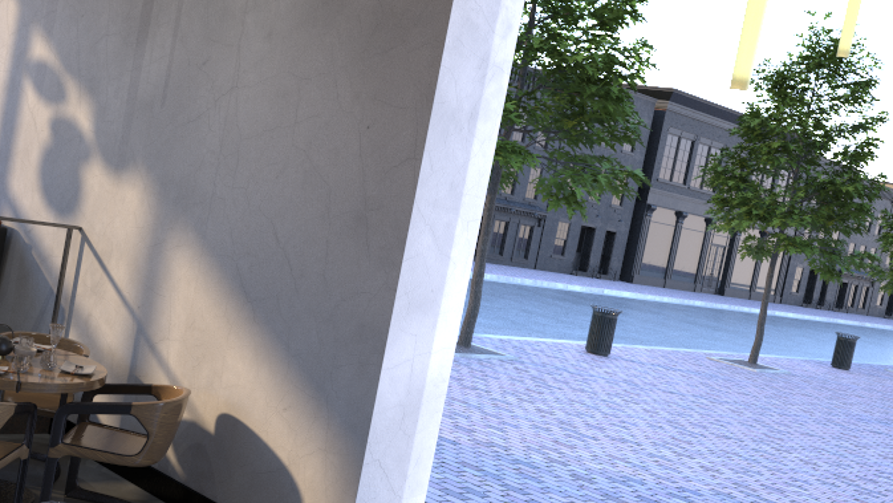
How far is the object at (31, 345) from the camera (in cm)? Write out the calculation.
Endpoints: (13, 345), (51, 343)
Real span: about 21.9 cm
Span in pixels = sqrt((51 - 13)^2 + (345 - 343)^2) = 38 px
Focal length: about 1180 px
Distance = focal length * real span / span in pixels = 1180 * 21.9 / 38 = 680.1 cm
